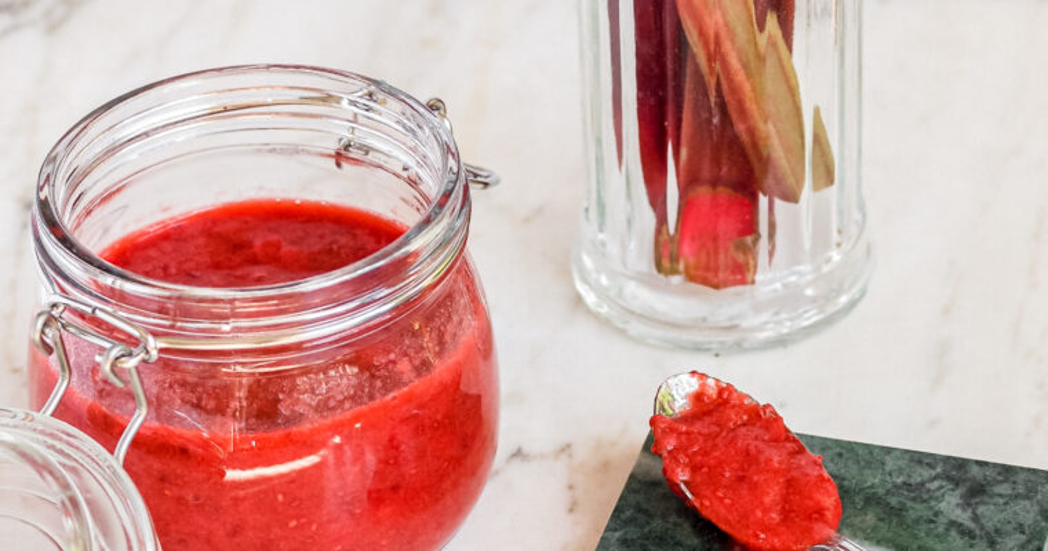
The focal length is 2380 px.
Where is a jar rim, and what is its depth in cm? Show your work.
Position in the image: (406, 247)
Edges: (33, 214), (464, 189)
Apparent span = √((464 − 33)² + (214 − 189)²) = 432 px
Physical span ≈ 9.0 cm
Depth = focal length × physical span ÷ apparent span = 2380 × 9.0 ÷ 432 = 49.6 cm
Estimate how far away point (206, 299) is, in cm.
47.5
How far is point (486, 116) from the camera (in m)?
0.720
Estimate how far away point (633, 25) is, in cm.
57.9
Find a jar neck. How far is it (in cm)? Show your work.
Position in the image: (257, 141)
Edges: (33, 211), (464, 186)
Apparent span = √((464 − 33)² + (211 − 186)²) = 432 px
Physical span ≈ 9.7 cm
Depth = focal length × physical span ÷ apparent span = 2380 × 9.7 ÷ 432 = 53.4 cm
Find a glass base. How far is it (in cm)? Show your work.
Position in the image: (723, 306)
Edges: (588, 303), (861, 298)
Apparent span = √((861 − 588)² + (303 − 298)²) = 273 px
Physical span ≈ 7.1 cm
Depth = focal length × physical span ÷ apparent span = 2380 × 7.1 ÷ 273 = 61.9 cm
